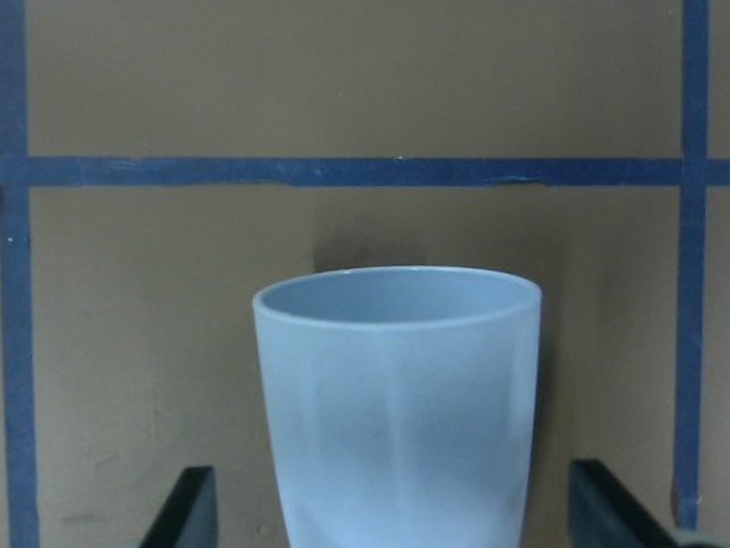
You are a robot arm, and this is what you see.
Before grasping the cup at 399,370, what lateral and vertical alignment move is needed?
right by 0.001 metres / up by 0.036 metres

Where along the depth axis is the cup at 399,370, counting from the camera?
0.135 metres

